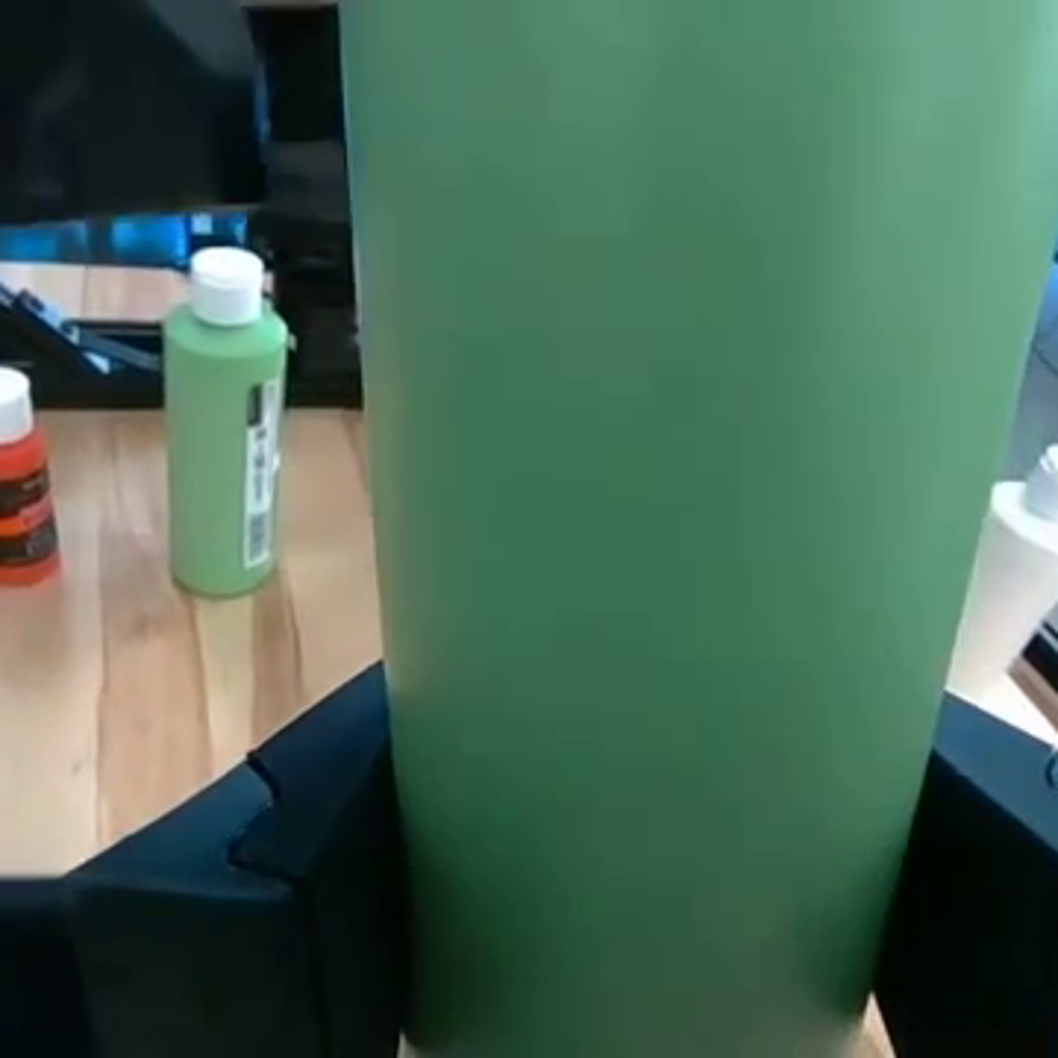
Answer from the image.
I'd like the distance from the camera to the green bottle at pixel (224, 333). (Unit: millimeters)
~388 millimeters
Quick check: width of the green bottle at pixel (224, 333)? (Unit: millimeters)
~48 millimeters
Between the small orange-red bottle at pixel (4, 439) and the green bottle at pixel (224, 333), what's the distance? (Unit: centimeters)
~10.4 centimeters
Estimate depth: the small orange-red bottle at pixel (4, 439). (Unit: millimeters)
~395 millimeters
